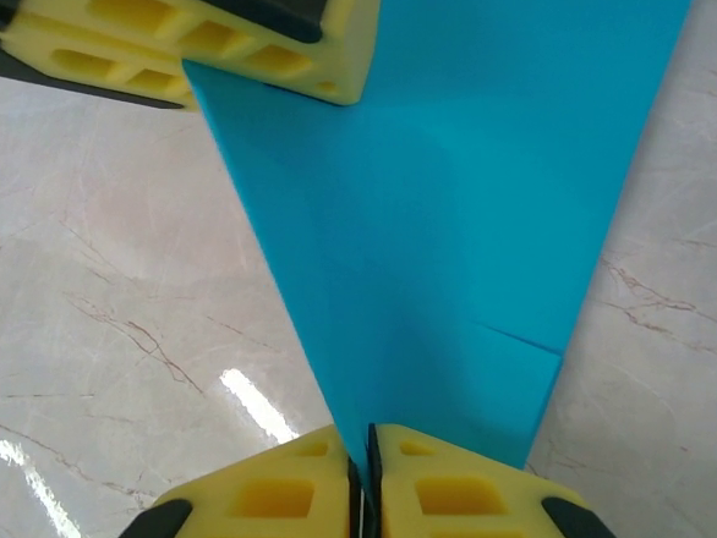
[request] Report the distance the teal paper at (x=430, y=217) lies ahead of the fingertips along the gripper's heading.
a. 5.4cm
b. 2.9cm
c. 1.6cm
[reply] b
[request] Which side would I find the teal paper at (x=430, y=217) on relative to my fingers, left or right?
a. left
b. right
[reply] b
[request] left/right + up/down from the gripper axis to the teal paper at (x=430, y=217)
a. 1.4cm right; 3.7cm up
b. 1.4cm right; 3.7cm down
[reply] a
